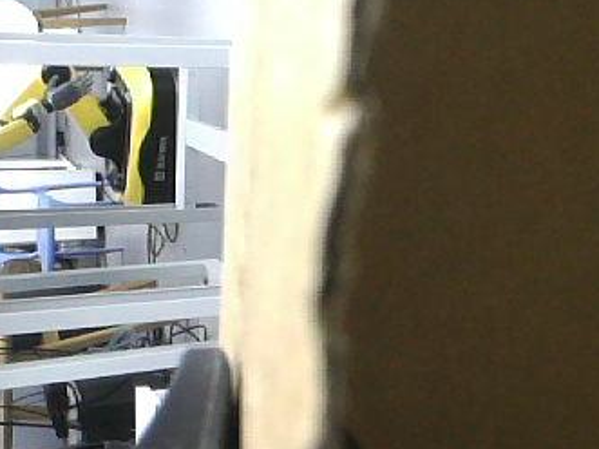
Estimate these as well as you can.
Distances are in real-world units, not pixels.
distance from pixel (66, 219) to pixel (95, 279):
0.5m
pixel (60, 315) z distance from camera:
1.9m
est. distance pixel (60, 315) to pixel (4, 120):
1.5m
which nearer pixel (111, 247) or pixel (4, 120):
Pixel (4, 120)
